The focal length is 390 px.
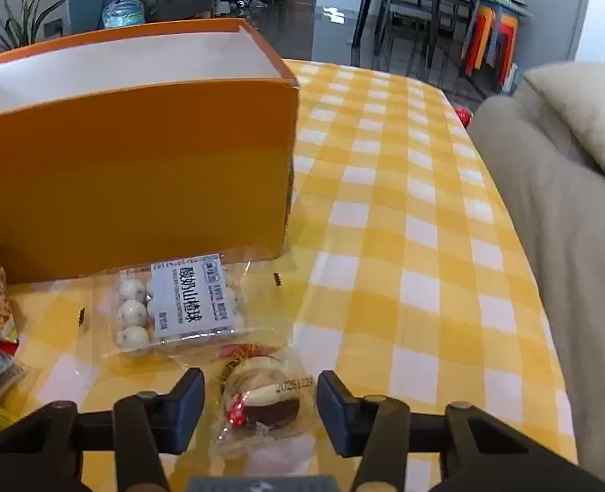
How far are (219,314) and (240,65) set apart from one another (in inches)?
9.93

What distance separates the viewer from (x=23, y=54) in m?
0.27

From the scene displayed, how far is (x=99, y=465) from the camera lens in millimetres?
135

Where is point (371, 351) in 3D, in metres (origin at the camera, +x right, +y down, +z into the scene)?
(0.037, 0.054, 0.199)

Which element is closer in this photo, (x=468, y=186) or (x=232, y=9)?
(x=468, y=186)

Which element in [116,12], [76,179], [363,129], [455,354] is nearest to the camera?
[76,179]

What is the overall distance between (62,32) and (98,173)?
237.7 cm

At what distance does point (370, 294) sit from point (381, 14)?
2.86m

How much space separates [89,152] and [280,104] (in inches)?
3.74

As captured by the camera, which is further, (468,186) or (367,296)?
(468,186)

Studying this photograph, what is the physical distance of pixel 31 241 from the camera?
18.7 cm

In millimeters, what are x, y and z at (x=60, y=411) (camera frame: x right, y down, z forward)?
(-56, 38, 73)

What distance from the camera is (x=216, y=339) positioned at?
18.4 centimetres

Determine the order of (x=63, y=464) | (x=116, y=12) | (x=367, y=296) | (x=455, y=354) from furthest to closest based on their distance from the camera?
(x=116, y=12) > (x=367, y=296) > (x=455, y=354) > (x=63, y=464)

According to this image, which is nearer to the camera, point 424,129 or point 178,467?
point 178,467

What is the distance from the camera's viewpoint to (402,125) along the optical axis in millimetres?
441

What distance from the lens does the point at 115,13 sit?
5.942 ft

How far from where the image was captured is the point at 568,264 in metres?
0.40

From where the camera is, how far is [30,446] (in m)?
0.06

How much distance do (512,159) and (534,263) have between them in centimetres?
22.3

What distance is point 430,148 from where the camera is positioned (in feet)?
1.32

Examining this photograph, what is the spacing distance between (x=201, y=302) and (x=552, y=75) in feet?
2.26

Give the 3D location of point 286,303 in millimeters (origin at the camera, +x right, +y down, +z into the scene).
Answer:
(-9, 32, 218)
